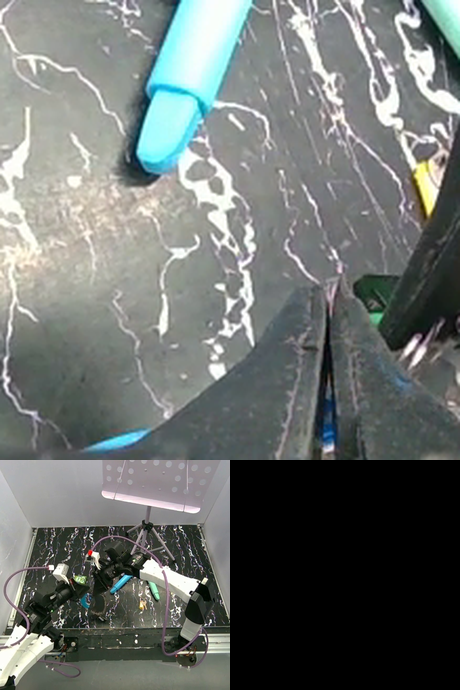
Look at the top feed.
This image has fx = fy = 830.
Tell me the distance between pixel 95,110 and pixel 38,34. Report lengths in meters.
About 0.043 m, straight-line.
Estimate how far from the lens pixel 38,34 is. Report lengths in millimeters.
Around 393 mm.
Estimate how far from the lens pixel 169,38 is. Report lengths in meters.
I'd estimate 0.397 m.
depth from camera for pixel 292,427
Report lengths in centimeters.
Around 8.6 cm.
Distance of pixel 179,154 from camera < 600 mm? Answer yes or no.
Yes.
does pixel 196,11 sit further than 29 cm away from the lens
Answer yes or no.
Yes.
